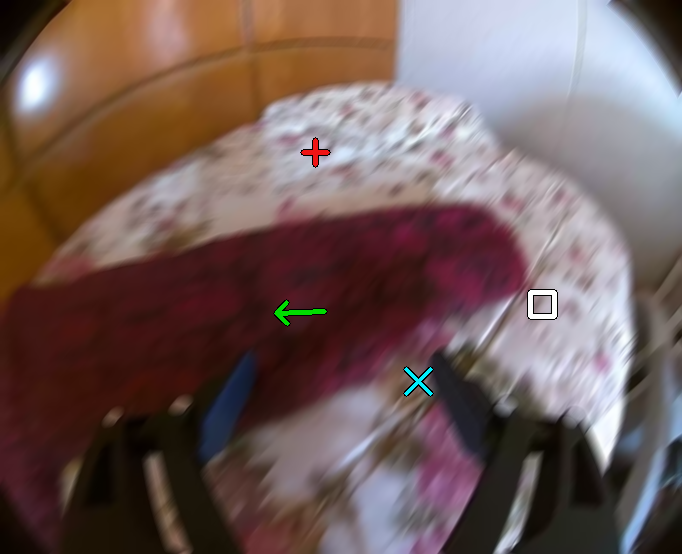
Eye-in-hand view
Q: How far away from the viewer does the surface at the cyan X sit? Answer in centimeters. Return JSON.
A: {"estimate_cm": 12.7}
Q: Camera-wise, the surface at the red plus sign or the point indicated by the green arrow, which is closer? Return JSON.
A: {"estimate": "point indicated by the green arrow"}
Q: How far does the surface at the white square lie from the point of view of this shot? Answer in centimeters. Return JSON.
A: {"estimate_cm": 15.6}
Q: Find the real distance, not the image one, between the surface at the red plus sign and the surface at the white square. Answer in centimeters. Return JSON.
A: {"estimate_cm": 29.7}
